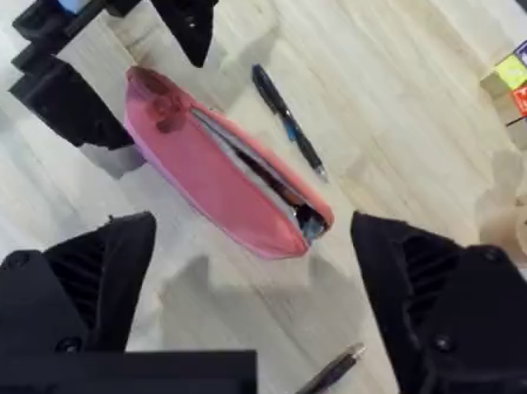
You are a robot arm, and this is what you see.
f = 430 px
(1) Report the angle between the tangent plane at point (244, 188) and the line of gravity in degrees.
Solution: 41°
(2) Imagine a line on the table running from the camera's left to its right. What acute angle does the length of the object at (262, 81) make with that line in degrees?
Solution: 57°
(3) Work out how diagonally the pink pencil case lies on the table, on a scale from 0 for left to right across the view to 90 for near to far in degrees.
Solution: 39°
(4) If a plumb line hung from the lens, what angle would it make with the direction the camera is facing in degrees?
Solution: 11°
